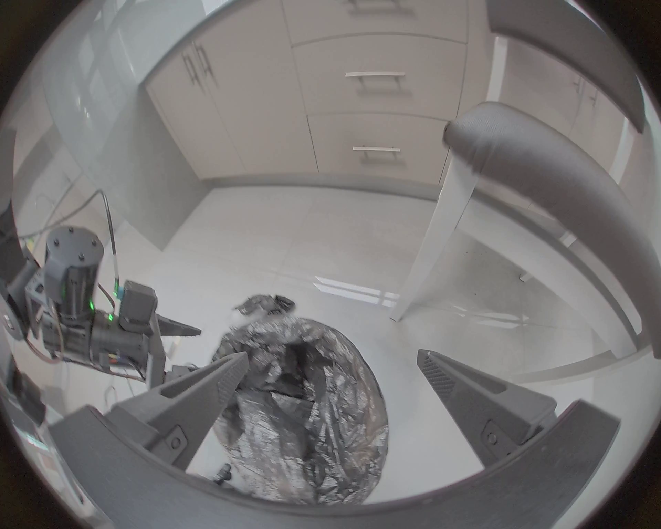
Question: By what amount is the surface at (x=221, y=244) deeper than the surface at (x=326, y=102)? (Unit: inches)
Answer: It's 10.9 inches farther away.

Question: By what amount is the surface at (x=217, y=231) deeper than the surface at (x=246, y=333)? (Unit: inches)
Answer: It's 20.2 inches farther away.

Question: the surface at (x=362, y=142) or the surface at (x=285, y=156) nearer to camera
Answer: The surface at (x=362, y=142), I think.

